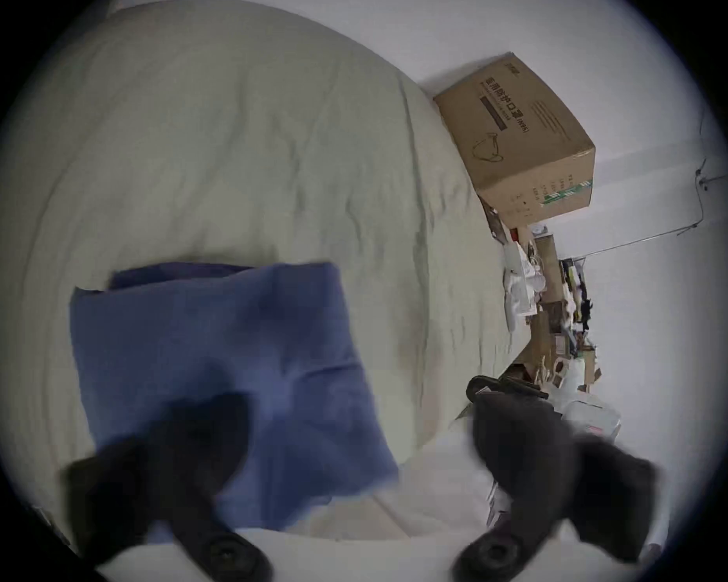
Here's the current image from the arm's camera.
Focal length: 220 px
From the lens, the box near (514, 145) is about 55.0 cm away.
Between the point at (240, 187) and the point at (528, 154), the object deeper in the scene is the point at (528, 154).
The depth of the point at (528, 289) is 66.8 cm.
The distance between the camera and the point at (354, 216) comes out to 25.0 cm.
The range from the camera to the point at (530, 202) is 71.8 cm.
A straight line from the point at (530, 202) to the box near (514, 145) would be 28.0 cm long.
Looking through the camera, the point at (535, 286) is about 69.0 cm away.
